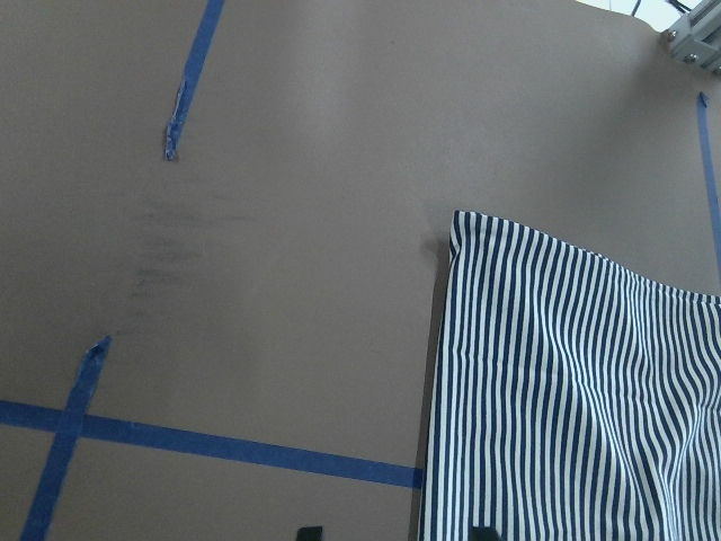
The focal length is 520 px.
[INFO] point (154, 260) depth: 10.8 in
[INFO] more distant: point (400, 389) or point (375, 175): point (375, 175)
[INFO] camera-to-point (60, 193) distance: 10.7 in
[INFO] point (375, 175) ↔ point (421, 211) distance: 1.5 in
[INFO] point (251, 178) observed depth: 12.1 in
[INFO] point (232, 342) distance from viewpoint: 10.7 in
[INFO] point (251, 178) / point (400, 389) distance: 5.8 in
[INFO] point (421, 211) distance to camera: 13.1 in
